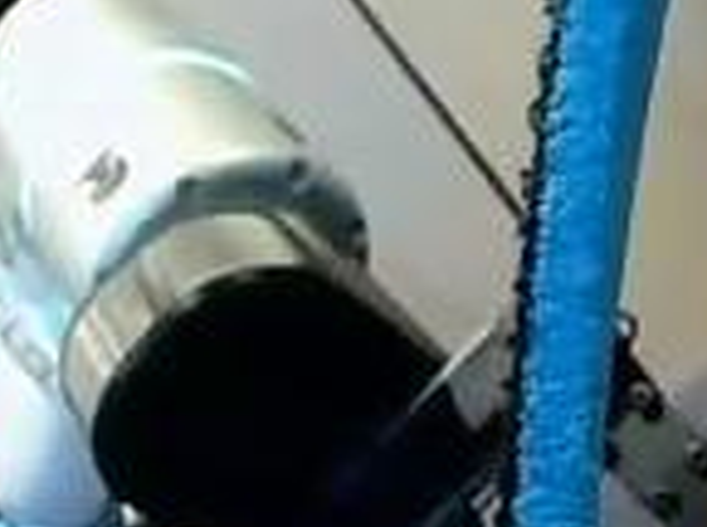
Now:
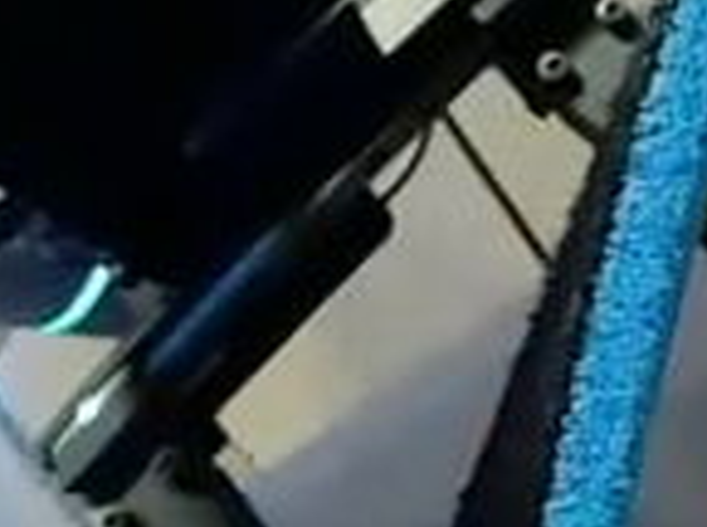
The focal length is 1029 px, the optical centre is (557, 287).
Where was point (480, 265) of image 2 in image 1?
hidden
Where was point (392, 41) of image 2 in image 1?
[476, 420]
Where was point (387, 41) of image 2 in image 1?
[472, 420]
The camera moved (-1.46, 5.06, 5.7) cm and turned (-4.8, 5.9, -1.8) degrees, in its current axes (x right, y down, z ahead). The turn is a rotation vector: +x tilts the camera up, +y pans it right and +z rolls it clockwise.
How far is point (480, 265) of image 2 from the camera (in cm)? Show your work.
Same point in image 1: hidden, so can't triangulate
Depth ≈ 165.2 cm
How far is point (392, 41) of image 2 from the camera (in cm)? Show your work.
Same point in image 1: (476, 420)
Lens distortion: too large to triangulate
Depth ≈ 16.8 cm
